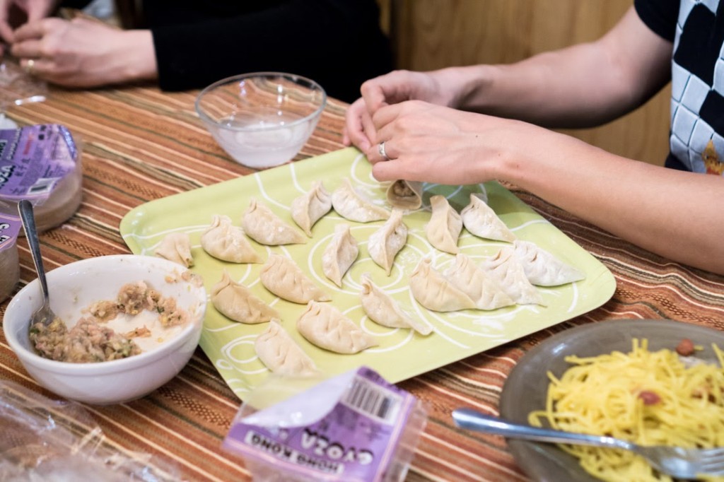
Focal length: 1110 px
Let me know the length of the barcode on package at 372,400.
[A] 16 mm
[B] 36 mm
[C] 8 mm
B
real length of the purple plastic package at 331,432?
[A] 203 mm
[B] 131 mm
B
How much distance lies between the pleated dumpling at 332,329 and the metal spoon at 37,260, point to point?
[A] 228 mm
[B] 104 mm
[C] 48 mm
A
